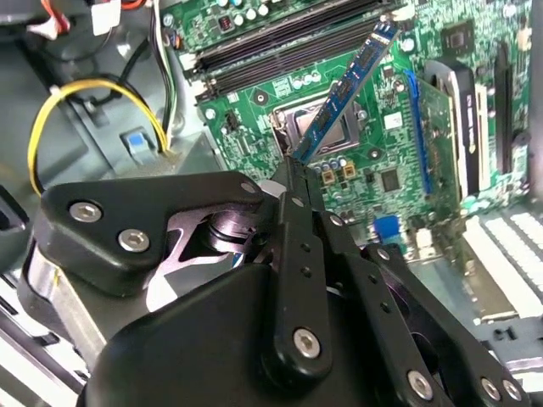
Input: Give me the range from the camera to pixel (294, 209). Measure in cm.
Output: ~12.0 centimetres
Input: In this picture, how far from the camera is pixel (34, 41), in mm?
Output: ~195 millimetres
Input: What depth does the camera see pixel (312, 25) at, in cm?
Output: ~23.5 centimetres
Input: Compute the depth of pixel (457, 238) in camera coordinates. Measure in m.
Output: ~0.251 metres
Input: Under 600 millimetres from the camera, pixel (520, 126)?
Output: yes
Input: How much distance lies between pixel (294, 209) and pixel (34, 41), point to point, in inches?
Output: ~7.6 inches
